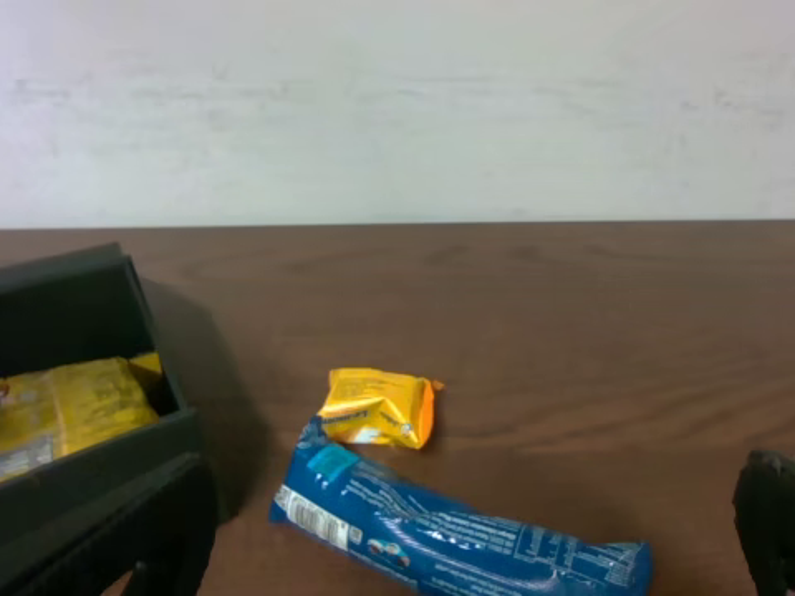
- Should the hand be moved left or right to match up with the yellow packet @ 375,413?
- It's left for the yellow packet @ 375,413.
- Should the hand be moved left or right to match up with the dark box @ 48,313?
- It's left for the dark box @ 48,313.
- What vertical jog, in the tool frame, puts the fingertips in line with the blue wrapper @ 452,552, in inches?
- For the arm to point straight at the blue wrapper @ 452,552, its up/down shift in the gripper's frame is 4.7 inches down.
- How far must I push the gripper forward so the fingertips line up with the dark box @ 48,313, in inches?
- 9.0 inches more.
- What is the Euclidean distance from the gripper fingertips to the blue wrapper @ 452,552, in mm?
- Close to 149 millimetres.
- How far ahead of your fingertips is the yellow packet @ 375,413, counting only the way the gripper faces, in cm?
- The yellow packet @ 375,413 is 18.2 centimetres ahead.
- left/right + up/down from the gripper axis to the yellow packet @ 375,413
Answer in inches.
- The gripper should go 2.3 inches to the left and 4.7 inches down.
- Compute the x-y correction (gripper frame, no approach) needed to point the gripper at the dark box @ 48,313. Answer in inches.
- Aligning the claw with the dark box @ 48,313 in the gripper's frame takes 10.6 inches to the left and 3.1 inches down.
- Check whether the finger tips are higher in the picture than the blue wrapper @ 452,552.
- Yes.
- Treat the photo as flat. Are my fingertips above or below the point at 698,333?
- In the photo, the fingertips are below the point at 698,333.
